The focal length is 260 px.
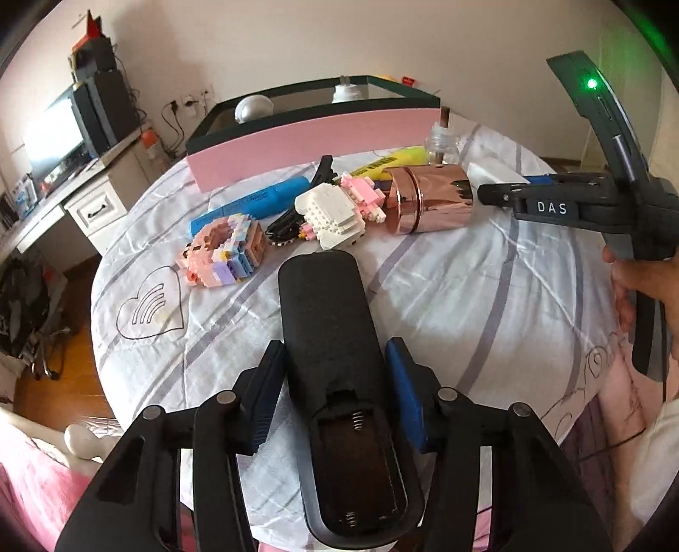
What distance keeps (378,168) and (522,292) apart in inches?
5.88

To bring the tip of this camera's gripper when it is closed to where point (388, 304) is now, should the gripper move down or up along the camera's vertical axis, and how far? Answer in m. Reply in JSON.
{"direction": "up", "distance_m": 0.022}

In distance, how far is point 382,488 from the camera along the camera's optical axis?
0.200 ft

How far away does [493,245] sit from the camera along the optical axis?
0.151m

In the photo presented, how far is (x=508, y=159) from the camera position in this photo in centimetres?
23.4

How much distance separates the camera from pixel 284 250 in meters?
0.165

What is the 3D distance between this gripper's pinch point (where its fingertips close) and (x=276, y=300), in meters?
0.040

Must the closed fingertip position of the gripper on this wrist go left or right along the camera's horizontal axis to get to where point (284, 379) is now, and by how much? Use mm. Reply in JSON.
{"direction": "left", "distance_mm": 21}

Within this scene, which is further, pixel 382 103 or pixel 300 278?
pixel 382 103

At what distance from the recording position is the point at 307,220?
6.45 inches

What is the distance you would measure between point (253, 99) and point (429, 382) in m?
0.327

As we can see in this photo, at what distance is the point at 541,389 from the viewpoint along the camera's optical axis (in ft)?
0.290

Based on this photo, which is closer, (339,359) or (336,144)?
(339,359)

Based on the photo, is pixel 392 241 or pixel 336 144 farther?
pixel 336 144

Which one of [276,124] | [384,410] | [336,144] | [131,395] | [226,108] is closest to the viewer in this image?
[384,410]

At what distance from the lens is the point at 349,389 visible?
90 millimetres

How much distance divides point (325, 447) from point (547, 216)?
0.517 ft

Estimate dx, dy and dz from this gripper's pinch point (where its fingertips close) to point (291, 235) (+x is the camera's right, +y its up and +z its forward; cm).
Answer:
(-2.6, 6.3, 3.3)

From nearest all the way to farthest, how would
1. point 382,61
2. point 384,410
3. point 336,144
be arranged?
point 384,410
point 336,144
point 382,61

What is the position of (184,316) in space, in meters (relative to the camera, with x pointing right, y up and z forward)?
(-0.089, -0.023, 0.139)

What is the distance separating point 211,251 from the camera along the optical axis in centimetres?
14.5

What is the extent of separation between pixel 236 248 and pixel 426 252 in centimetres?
11.4

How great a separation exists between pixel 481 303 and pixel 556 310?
2.13 inches

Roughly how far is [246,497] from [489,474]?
103 mm

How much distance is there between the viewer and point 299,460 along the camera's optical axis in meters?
0.082

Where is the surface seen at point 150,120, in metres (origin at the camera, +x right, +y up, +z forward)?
(-0.938, 0.818, 0.914)

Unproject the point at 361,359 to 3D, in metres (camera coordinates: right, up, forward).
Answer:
(0.011, -0.032, 0.100)
